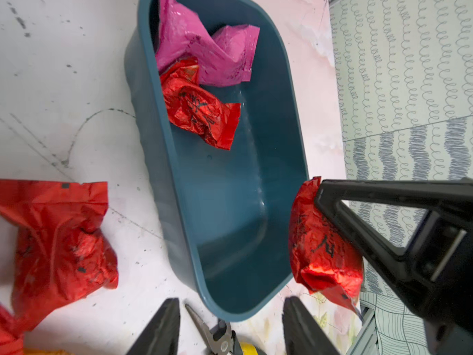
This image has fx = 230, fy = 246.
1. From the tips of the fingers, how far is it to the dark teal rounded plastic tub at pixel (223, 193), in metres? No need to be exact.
About 0.16 metres.
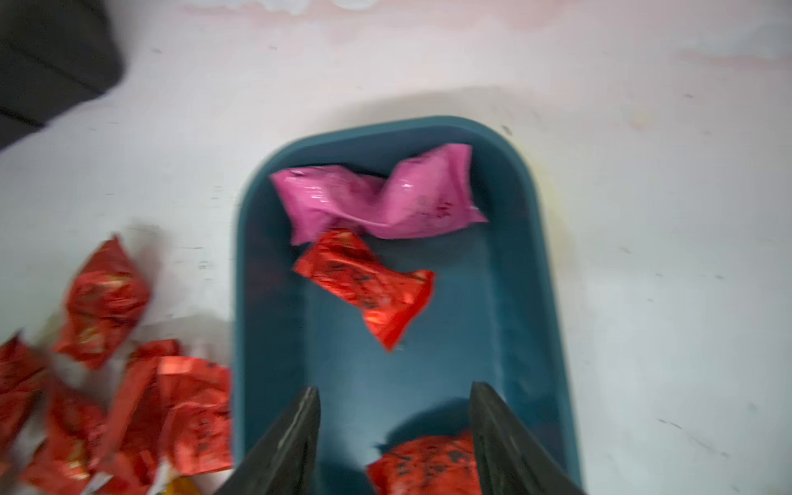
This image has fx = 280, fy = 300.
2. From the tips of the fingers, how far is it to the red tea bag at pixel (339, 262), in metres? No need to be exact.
About 0.10 metres.
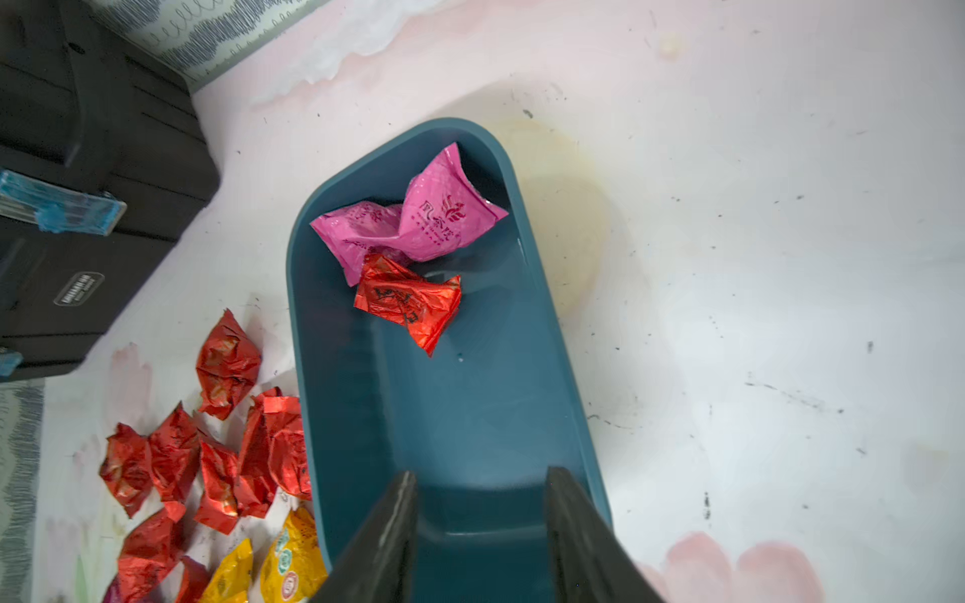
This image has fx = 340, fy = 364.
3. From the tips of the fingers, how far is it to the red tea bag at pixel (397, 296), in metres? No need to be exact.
About 0.16 metres.
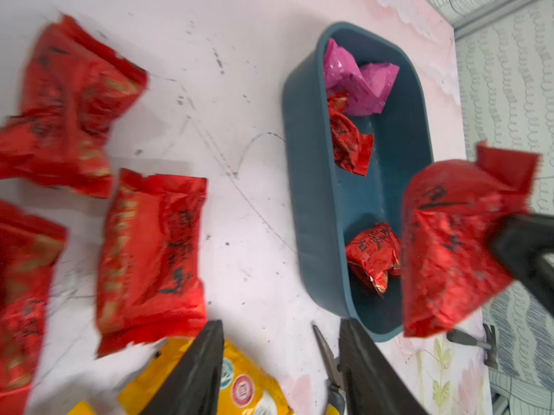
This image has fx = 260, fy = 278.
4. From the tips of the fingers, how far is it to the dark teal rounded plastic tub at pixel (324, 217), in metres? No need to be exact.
About 0.12 metres.
